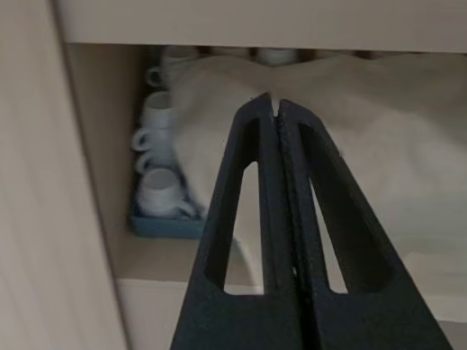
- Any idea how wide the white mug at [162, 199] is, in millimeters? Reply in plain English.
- The white mug at [162, 199] is approximately 75 mm in width.
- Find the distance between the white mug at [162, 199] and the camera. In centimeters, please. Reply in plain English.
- In this image, the depth of the white mug at [162, 199] is roughly 88.9 cm.
